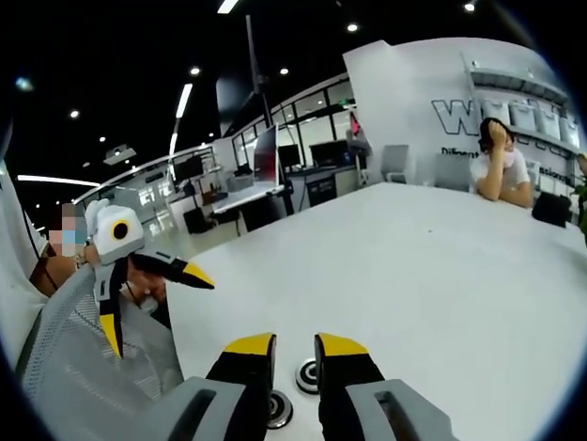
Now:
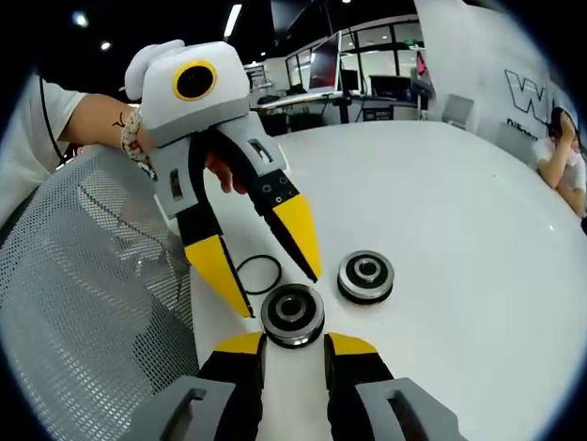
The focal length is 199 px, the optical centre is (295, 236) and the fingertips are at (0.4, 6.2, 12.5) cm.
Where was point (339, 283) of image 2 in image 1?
[298, 385]
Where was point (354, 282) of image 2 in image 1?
[307, 382]
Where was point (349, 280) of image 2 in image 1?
[304, 382]
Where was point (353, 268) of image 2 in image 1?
[305, 373]
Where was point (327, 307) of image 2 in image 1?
[292, 399]
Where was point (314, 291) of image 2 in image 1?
[280, 393]
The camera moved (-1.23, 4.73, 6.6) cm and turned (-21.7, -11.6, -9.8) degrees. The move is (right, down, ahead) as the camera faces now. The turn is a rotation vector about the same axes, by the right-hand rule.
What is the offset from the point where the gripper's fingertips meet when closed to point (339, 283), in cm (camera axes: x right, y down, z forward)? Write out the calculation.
In image 1: (298, 385)
Lens distortion: too large to triangulate
Depth by eye: about 14.0 cm
Right of the camera = (x - centre x) * depth / focal length = (339 - 295) * 14.0 / 199 = 3.1 cm
Down from the camera = (y - centre y) * depth / focal length = (283 - 236) * 14.0 / 199 = 3.3 cm
Offset = (right, down, depth) - fingertips = (3.1, 3.3, 14.0) - (0.4, 6.2, 12.5) = (2.7, -2.9, 1.5) cm
Would the fingertips close on that exact spot? no
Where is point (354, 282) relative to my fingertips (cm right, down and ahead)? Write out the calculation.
In image 1: (307, 382)
Lens distortion: too large to triangulate
Depth by eye: about 13.2 cm
Right of the camera: about 4.1 cm
Down from the camera: about 3.2 cm
Offset = (right, down, depth) - fingertips = (4.1, 3.2, 13.2) - (0.4, 6.2, 12.5) = (3.7, -3.0, 0.7) cm
Would the fingertips close on that exact spot? no
